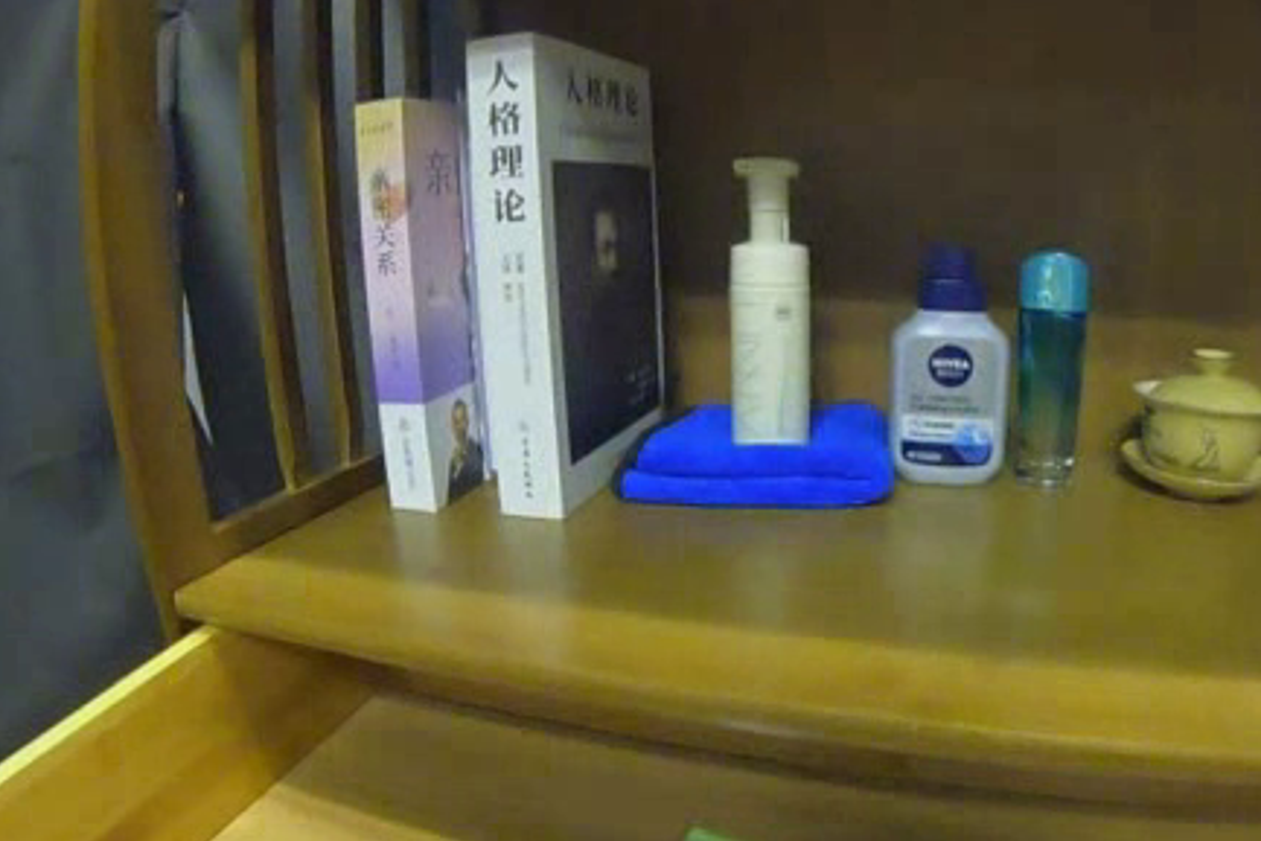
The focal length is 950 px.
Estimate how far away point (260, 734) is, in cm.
42.4
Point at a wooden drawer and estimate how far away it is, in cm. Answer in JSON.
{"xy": [269, 801], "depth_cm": 42.3}
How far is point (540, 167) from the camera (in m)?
0.392
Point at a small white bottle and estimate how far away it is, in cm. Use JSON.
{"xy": [953, 356], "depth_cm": 45.9}
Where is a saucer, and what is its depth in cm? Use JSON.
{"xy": [1175, 481], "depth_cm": 45.2}
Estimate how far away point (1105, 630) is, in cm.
32.6
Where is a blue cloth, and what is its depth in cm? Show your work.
Pixel: (697, 467)
Edges: (633, 455), (889, 455)
Size in pixels = 889 - 633 = 256 px
Actual size ≈ 12.8 cm
Distance = focal length × actual size / size in pixels = 950 × 12.8 / 256 = 47.5 cm
